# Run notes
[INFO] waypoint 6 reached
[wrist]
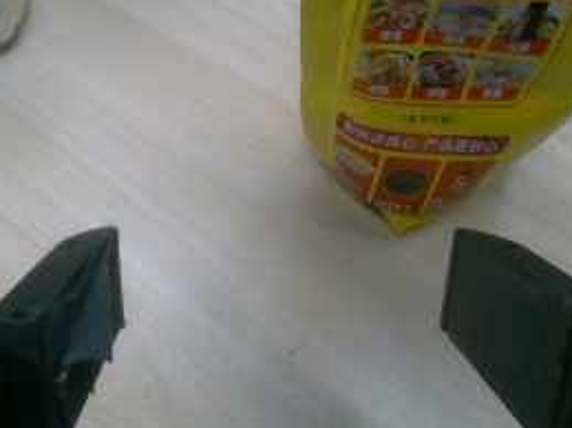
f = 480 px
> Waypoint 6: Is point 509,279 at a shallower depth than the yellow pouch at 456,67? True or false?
true
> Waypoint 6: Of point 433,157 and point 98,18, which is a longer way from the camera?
point 98,18
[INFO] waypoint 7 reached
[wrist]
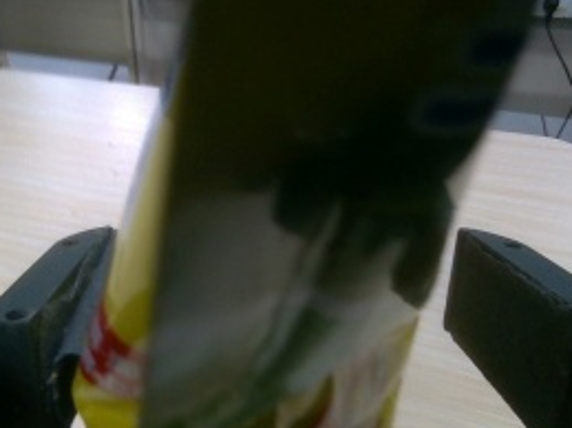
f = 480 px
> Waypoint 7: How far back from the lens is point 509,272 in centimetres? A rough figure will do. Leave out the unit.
9
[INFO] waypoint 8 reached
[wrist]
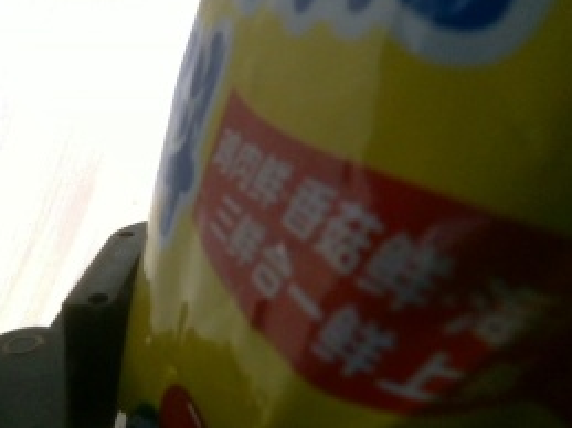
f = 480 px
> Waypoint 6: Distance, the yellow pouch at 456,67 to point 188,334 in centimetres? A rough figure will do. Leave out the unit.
11
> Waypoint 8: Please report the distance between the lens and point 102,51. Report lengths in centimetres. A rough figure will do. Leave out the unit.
20
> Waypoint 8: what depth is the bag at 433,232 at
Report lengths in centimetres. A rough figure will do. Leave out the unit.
5
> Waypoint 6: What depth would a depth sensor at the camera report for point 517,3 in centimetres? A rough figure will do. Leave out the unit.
12
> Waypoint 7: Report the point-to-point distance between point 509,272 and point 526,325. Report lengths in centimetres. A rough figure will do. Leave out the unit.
1
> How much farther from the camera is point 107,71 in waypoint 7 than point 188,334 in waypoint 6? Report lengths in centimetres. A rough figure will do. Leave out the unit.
147
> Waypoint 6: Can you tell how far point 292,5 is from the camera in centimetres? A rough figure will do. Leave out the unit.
26
